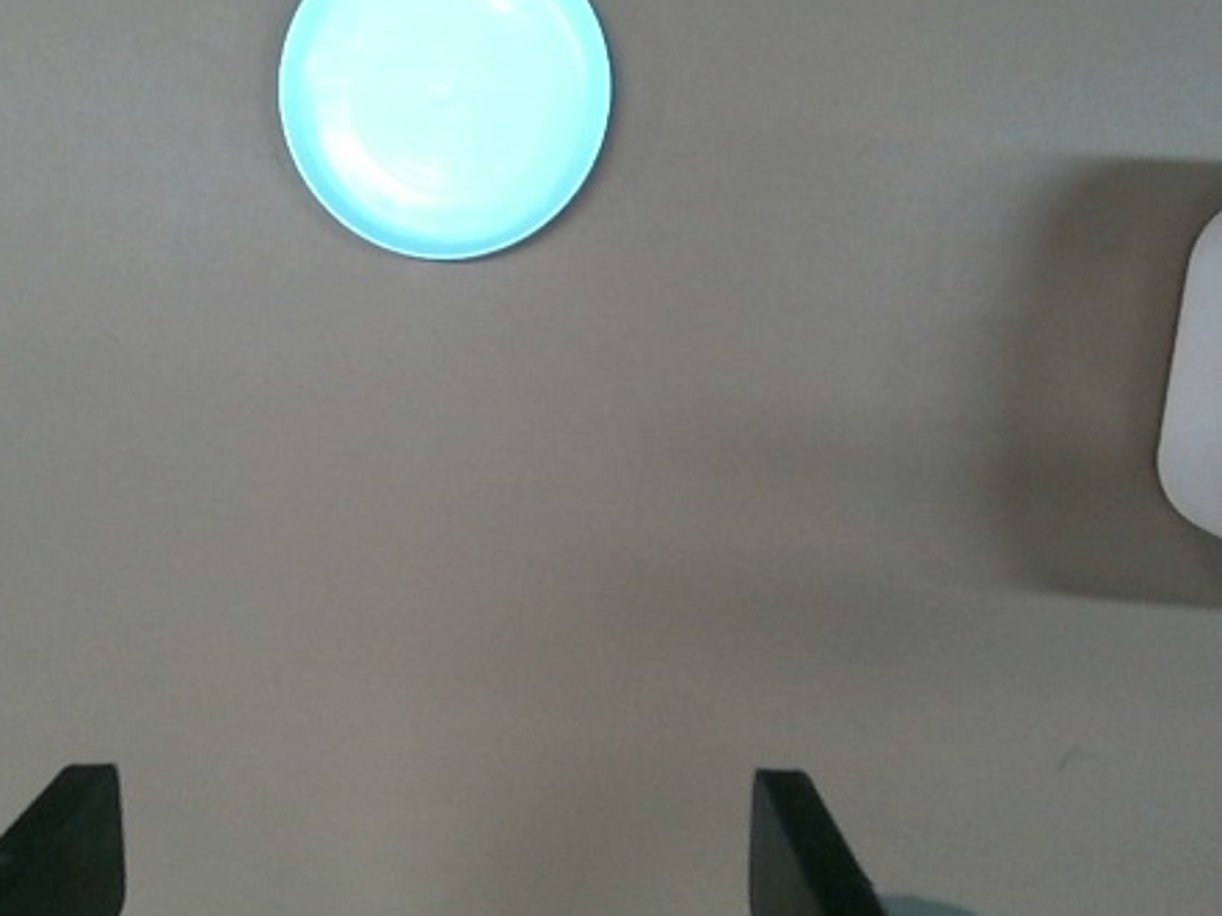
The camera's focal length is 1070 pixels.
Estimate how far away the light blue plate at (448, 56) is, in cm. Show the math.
Real size ~ 18.5 cm
Edges: (279, 88), (611, 88)
Apparent size = 611 - 279 = 332 px
Depth = focal length * real size / apparent size = 1070 * 18.5 / 332 = 59.6 cm
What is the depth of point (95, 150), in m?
0.621
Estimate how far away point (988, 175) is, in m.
0.606
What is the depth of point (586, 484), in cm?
63.8
